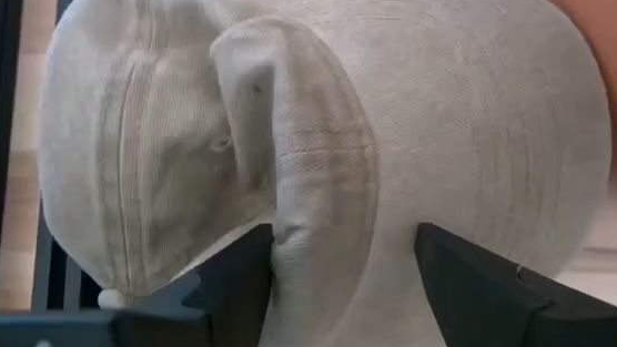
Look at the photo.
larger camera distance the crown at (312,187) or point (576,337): crown at (312,187)
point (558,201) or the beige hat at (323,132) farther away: point (558,201)
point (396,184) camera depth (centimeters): 10.5
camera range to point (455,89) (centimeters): 11.1
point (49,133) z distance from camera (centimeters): 10.0
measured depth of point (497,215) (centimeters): 11.4
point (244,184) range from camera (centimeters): 10.5
